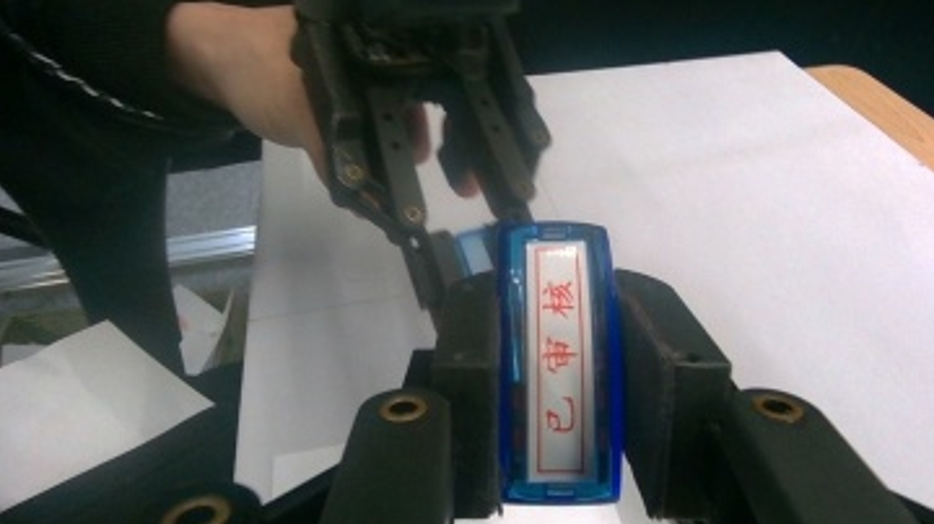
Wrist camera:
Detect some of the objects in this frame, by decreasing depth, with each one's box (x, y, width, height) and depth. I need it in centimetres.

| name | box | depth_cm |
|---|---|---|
| white paper sheet | [174, 285, 60, 91] | 110.2 |
| white paper sheet | [272, 444, 73, 54] | 25.8 |

